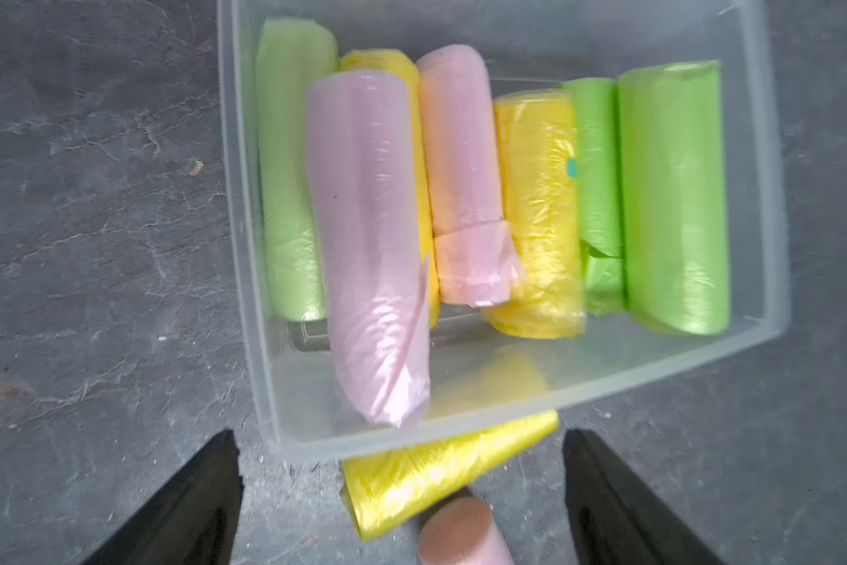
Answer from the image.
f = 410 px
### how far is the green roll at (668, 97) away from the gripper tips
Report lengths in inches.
9.2 inches

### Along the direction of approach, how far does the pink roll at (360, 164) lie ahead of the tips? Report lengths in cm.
9.9 centimeters

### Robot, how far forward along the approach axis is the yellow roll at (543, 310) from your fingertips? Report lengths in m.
0.127 meters

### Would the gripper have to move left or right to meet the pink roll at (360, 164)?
left

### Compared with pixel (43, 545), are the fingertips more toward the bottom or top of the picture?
top

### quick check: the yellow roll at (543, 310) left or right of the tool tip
right

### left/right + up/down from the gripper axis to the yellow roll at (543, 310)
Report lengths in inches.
right by 3.3 inches / down by 2.3 inches

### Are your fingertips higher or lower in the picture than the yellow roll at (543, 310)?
lower

